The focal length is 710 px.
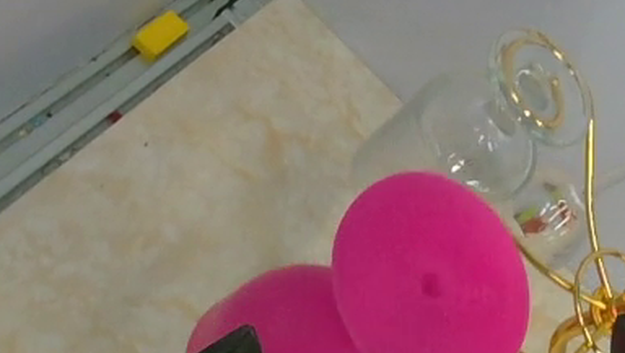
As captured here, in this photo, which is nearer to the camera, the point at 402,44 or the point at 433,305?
the point at 433,305

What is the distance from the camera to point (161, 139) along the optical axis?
599mm

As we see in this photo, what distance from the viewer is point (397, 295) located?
21.7 centimetres

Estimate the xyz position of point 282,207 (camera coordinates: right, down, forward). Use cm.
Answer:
(-2.3, 2.8, 62.2)

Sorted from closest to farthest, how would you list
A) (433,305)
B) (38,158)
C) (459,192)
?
(433,305)
(459,192)
(38,158)

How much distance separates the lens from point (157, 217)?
56.7 centimetres

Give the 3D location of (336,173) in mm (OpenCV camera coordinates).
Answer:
(24, -2, 663)

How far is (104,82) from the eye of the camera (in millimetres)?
610

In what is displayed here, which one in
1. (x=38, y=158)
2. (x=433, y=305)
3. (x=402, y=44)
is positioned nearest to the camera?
(x=433, y=305)

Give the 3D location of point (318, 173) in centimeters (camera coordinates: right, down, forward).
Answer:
(0.8, -0.2, 65.4)

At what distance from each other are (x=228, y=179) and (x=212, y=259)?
74 millimetres

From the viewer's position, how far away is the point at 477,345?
0.22 m

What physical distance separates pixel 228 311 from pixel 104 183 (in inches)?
10.98

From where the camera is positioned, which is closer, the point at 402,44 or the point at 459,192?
the point at 459,192

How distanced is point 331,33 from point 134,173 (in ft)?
0.87

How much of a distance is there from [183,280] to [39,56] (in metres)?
0.18

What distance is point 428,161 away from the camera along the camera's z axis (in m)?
0.32

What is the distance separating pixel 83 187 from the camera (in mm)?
553

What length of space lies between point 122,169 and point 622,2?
419 mm

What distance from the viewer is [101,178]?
56.3cm

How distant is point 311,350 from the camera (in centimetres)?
27.6

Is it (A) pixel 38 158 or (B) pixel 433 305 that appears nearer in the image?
(B) pixel 433 305

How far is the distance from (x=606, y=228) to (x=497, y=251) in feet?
1.70
